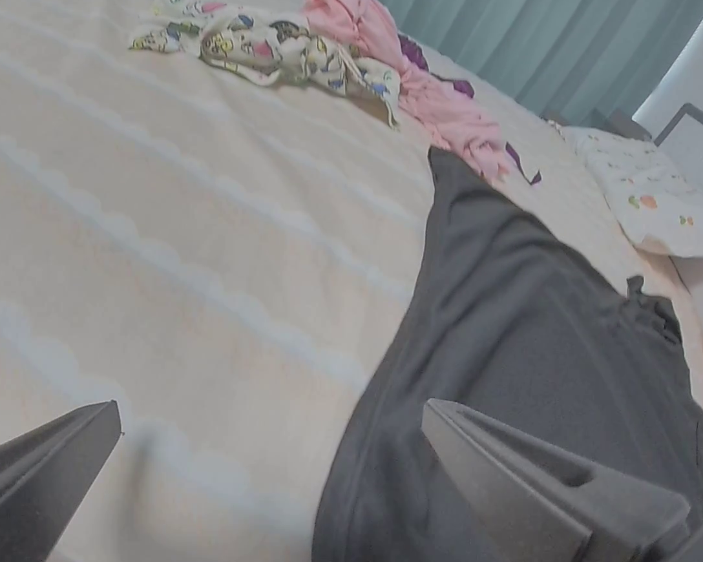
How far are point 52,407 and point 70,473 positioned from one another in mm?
65

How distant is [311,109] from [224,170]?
16.3 cm

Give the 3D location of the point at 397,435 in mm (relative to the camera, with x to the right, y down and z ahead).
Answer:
(25, 77, 166)

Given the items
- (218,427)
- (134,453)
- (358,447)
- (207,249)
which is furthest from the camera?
(207,249)

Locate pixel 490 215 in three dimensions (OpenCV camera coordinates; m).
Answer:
(0.143, -0.063, 0.336)

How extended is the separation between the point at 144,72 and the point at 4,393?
11.85 inches

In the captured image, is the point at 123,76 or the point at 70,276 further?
the point at 123,76

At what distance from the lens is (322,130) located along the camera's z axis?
1.027 feet

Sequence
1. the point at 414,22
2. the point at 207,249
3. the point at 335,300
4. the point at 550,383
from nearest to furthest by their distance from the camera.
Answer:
the point at 207,249, the point at 335,300, the point at 550,383, the point at 414,22

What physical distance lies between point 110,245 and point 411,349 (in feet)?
0.587

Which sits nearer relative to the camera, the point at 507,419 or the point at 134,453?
the point at 134,453

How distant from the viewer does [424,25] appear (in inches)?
50.05

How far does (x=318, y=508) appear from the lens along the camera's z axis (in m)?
0.132

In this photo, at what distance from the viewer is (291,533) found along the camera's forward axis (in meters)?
0.121

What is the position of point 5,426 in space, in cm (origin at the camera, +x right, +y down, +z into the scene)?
(-12.9, 6.4, 8.2)

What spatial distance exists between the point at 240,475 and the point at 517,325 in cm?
23.6

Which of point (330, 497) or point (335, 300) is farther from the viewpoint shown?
point (335, 300)

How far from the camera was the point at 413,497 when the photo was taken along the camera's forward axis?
0.152m

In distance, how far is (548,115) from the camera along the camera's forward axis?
1396 millimetres

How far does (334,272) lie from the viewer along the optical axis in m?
0.214

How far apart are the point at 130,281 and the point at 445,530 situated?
20.3 cm

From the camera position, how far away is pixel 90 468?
0.219ft

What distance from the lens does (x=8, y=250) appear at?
0.362ft
